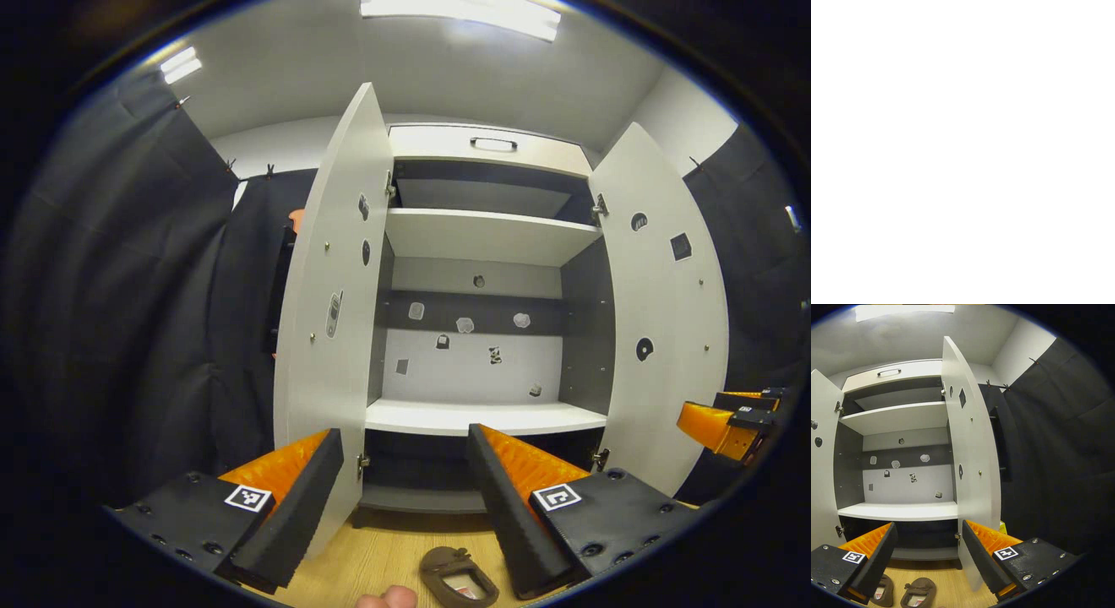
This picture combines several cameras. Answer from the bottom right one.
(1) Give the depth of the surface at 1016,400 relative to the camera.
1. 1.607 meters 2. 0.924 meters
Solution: 2
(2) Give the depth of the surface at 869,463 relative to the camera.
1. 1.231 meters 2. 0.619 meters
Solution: 2
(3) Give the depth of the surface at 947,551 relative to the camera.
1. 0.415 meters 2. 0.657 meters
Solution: 1
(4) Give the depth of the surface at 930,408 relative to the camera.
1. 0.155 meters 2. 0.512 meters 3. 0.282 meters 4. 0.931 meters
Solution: 2
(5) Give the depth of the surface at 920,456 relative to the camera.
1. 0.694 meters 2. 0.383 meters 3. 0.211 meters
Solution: 1
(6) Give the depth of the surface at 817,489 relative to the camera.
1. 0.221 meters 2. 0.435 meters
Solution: 1
